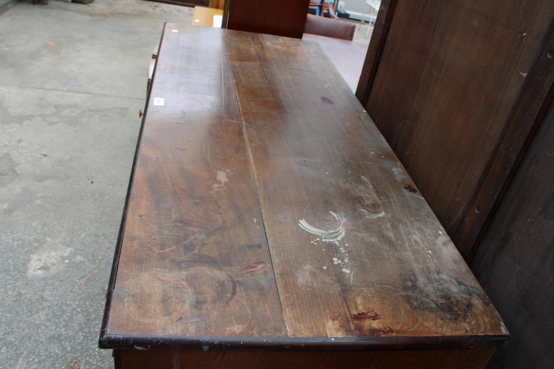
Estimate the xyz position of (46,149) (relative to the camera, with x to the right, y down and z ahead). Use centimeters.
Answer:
(-132, -20, 255)

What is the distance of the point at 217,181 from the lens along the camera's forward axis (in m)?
1.13

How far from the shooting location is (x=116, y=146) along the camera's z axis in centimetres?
270

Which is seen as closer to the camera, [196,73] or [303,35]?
[196,73]

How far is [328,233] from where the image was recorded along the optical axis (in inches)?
40.2

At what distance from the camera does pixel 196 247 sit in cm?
91

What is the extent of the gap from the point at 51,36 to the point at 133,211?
4.00m

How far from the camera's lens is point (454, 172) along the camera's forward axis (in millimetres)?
1208

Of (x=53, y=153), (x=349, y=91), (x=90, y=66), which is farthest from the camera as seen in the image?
(x=90, y=66)

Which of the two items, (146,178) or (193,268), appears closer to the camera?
(193,268)

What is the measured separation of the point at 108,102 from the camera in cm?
322

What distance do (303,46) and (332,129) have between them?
876 millimetres

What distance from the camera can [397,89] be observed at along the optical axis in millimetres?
1604

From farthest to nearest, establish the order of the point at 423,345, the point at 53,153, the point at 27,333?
the point at 53,153, the point at 27,333, the point at 423,345

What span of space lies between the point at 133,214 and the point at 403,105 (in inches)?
39.8

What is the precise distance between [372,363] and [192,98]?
1.01m

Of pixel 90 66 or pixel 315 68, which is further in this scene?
pixel 90 66

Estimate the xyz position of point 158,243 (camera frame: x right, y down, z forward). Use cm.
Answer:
(-24, 12, 90)

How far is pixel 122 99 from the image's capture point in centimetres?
332

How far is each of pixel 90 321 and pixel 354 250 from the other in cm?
111

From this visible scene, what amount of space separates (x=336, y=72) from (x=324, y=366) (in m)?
1.41

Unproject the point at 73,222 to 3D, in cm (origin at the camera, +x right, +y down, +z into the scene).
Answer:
(-94, 18, 206)

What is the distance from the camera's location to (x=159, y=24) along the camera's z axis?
17.2 feet
